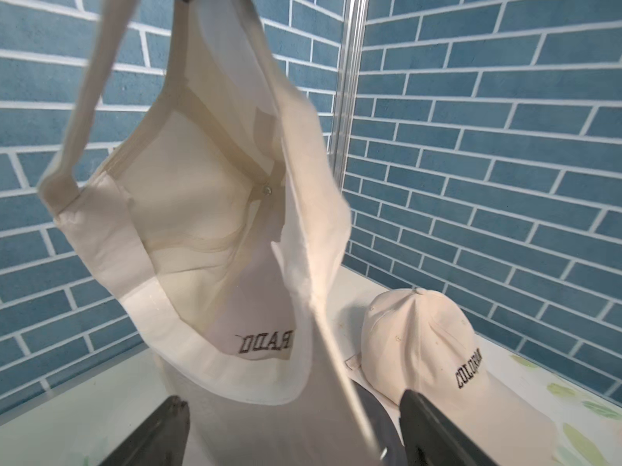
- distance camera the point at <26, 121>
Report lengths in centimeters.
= 26.3
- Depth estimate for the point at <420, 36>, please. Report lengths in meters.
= 0.529
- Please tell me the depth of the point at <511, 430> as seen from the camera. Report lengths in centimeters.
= 35.4
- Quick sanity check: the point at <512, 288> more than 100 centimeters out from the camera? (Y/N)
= N
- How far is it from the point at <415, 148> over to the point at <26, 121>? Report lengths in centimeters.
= 61.1
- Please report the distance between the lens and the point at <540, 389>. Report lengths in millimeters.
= 436
